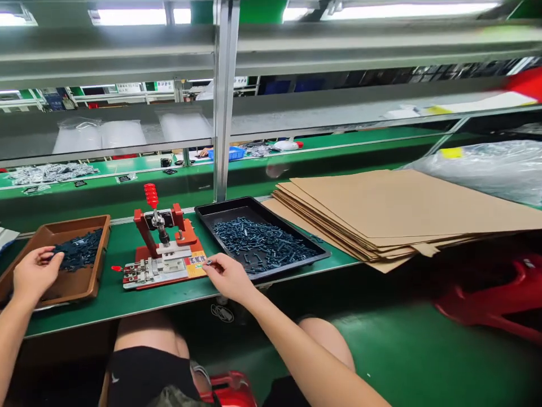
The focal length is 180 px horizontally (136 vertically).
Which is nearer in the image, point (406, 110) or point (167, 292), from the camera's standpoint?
point (167, 292)

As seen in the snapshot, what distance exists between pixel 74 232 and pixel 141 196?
574 mm

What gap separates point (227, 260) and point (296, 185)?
1.929ft

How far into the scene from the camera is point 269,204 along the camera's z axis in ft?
2.791

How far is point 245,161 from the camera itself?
1802mm

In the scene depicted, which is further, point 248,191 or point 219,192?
point 248,191

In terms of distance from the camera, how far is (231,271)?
0.367m

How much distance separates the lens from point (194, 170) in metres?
1.189

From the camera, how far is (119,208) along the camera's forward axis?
0.933 metres

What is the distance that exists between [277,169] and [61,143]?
1.678 meters

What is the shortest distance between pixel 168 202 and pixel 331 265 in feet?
3.375

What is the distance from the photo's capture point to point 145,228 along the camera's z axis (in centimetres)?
34.4

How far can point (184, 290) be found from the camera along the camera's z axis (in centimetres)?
40.1

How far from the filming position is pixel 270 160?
1994 mm

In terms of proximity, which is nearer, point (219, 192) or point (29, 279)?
point (29, 279)

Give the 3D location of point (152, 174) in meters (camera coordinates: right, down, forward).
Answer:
(-0.732, -0.260, 0.985)

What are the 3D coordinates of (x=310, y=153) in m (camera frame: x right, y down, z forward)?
(0.298, -0.555, 1.793)

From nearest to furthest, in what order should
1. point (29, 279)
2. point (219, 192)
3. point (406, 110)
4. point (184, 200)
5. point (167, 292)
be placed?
point (29, 279) < point (167, 292) < point (219, 192) < point (406, 110) < point (184, 200)

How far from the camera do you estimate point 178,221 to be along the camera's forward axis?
37.2 cm

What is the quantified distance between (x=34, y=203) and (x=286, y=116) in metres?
1.475

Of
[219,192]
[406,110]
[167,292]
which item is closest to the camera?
[167,292]

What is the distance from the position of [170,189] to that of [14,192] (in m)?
0.983

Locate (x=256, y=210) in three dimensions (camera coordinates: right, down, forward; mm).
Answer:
(-56, 40, 780)
